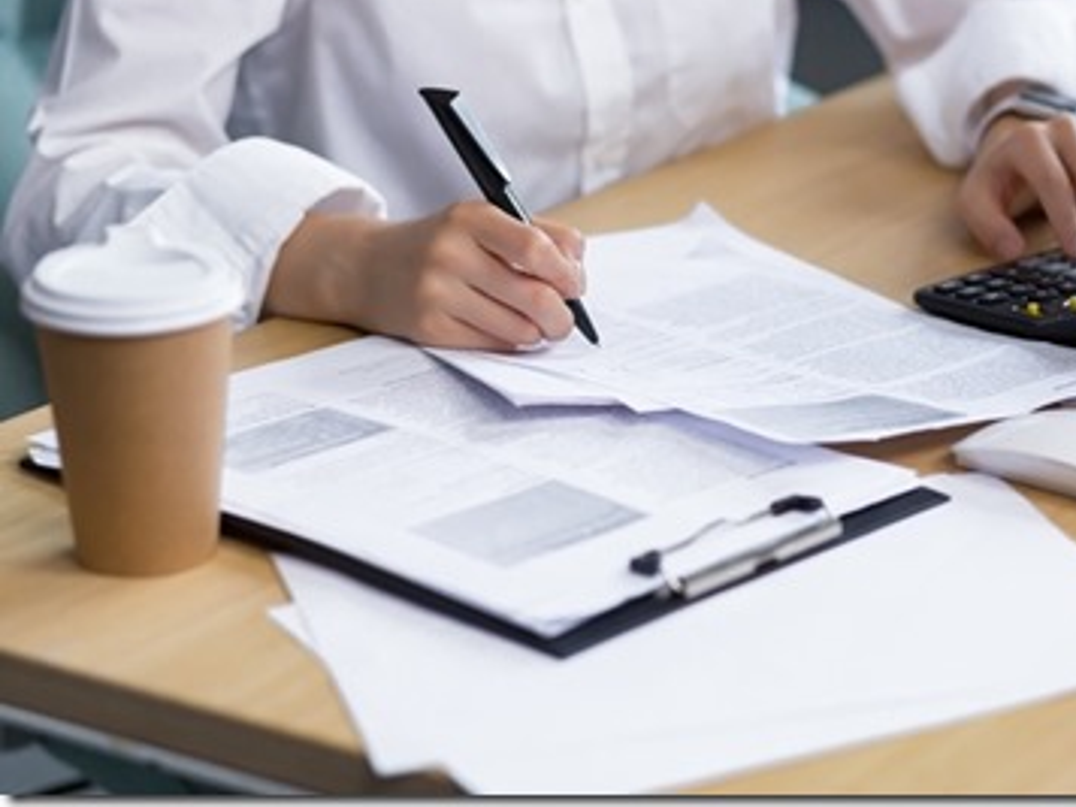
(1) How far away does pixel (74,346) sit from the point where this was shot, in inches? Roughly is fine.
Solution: Approximately 48in.
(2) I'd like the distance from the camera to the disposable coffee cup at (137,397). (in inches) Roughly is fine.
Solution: Approximately 48in.
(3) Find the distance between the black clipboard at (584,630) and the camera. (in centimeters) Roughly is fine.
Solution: Approximately 121cm.
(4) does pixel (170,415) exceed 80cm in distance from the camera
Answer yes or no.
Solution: Yes.
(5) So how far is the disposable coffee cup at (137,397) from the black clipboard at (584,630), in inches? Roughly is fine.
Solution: Approximately 7in.
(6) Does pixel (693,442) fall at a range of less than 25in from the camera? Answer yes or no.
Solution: No.
